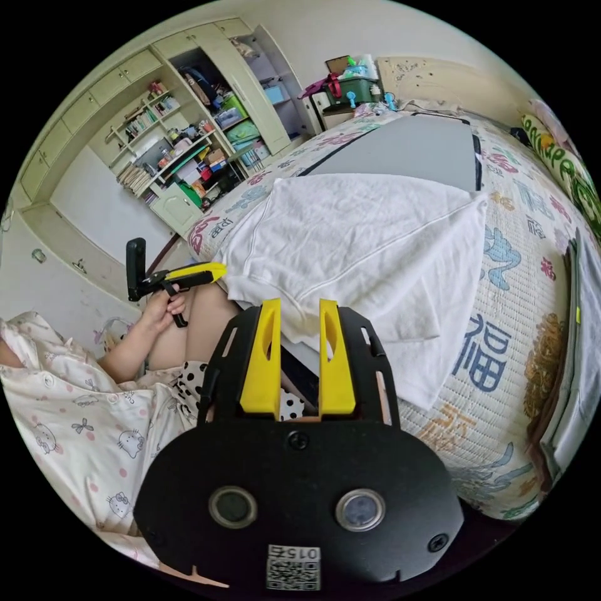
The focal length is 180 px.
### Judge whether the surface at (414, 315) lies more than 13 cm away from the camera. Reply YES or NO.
YES

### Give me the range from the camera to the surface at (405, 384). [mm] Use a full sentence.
The depth of the surface at (405, 384) is 191 mm.

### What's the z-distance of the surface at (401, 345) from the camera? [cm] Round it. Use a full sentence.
From the lens, the surface at (401, 345) is about 21 cm away.

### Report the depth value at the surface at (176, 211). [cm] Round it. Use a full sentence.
The surface at (176, 211) appears at a camera distance of 212 cm.

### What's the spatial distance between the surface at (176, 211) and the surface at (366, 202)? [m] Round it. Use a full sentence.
distance from the surface at (176, 211) to the surface at (366, 202) is roughly 2.94 m

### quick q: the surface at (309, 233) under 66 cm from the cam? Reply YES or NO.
YES

